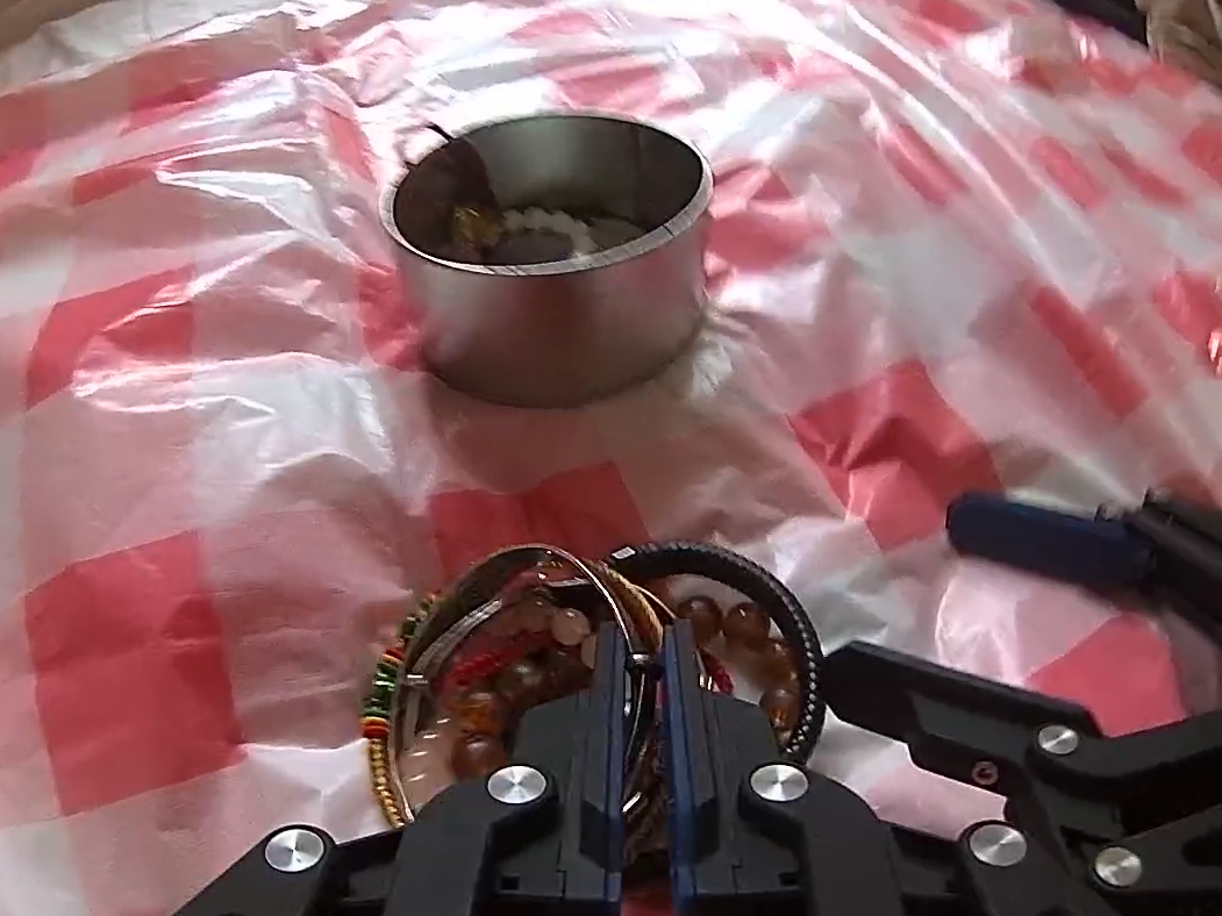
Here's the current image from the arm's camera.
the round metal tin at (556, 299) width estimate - 8.6 cm
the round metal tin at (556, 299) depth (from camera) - 18.0 cm
